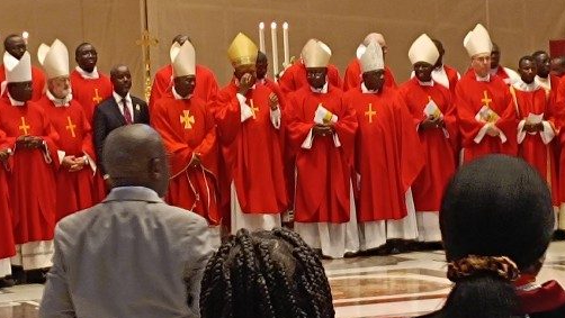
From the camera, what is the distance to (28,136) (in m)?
12.9

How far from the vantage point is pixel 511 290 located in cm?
280

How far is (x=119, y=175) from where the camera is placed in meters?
4.70

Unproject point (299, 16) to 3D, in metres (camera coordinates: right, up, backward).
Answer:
(0.22, 1.82, -18.62)

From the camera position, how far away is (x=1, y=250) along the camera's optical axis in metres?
12.7

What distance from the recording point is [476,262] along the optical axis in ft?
9.27

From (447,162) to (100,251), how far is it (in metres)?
10.4

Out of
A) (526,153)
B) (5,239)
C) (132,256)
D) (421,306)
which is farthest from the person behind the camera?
(526,153)

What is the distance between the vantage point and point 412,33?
1925cm

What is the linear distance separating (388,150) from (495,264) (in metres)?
11.5

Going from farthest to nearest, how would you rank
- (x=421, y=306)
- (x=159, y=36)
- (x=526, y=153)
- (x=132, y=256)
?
(x=159, y=36) → (x=526, y=153) → (x=421, y=306) → (x=132, y=256)

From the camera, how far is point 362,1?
1905 centimetres

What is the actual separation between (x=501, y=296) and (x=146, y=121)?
10.8 metres

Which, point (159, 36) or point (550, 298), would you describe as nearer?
point (550, 298)

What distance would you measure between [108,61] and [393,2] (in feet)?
12.5

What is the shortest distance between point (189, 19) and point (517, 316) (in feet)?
50.1

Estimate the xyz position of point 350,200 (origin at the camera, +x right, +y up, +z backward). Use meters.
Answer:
(0.67, -0.41, -14.26)

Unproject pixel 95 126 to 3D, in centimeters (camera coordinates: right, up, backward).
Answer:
(-170, 30, -1321)

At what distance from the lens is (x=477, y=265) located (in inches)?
111

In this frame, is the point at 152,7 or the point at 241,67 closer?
the point at 241,67

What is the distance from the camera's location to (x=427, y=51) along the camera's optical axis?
48.2 ft

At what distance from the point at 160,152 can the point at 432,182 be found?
1008 cm

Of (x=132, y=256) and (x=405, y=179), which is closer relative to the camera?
(x=132, y=256)
